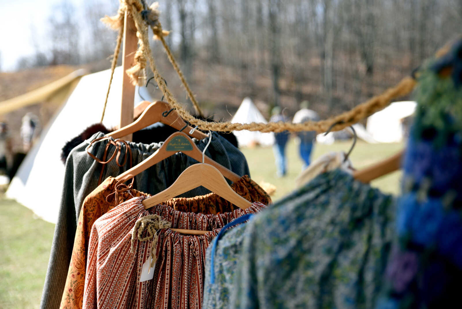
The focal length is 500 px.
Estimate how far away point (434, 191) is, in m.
1.104
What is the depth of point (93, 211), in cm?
177.8
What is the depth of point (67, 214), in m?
1.975
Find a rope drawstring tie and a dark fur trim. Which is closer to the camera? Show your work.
Rope drawstring tie: at (149, 234), depth ~ 170.0 cm
Dark fur trim: at (137, 136), depth ~ 233.9 cm
Comparison: 170.0 < 233.9
Closer to the camera: rope drawstring tie
